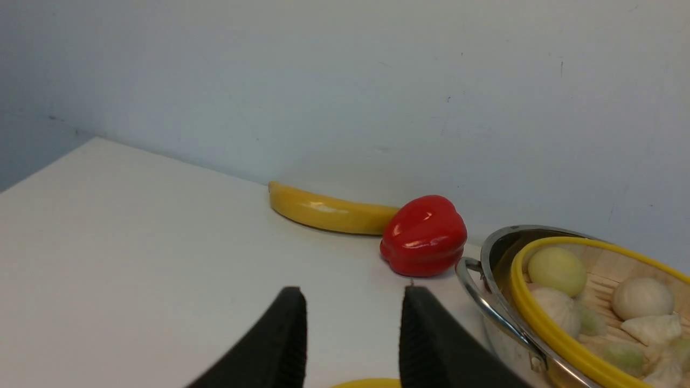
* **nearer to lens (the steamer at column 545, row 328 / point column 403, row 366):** point column 403, row 366
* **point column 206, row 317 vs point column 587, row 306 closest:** point column 206, row 317
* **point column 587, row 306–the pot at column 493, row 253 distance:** 4 inches
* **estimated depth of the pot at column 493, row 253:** 17 inches
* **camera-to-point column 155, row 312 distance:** 14 inches
